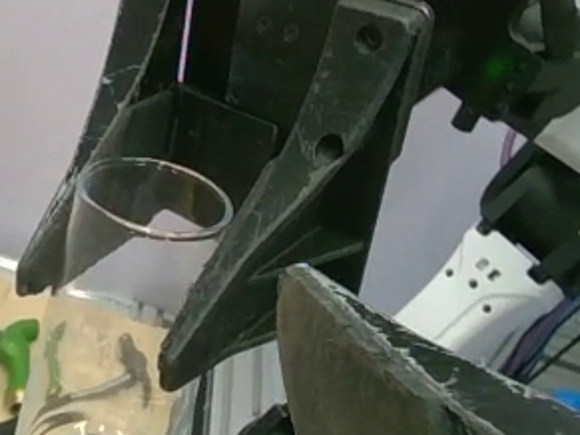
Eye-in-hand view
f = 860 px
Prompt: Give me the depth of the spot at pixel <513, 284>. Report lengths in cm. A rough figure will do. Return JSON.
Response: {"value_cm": 60}

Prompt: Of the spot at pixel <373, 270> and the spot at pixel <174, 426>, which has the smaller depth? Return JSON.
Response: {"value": "spot at pixel <174, 426>"}

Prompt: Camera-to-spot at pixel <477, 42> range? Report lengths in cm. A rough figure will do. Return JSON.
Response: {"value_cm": 37}

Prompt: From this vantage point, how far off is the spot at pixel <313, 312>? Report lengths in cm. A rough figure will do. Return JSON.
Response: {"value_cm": 13}

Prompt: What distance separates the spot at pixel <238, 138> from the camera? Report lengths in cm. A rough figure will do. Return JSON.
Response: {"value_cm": 30}

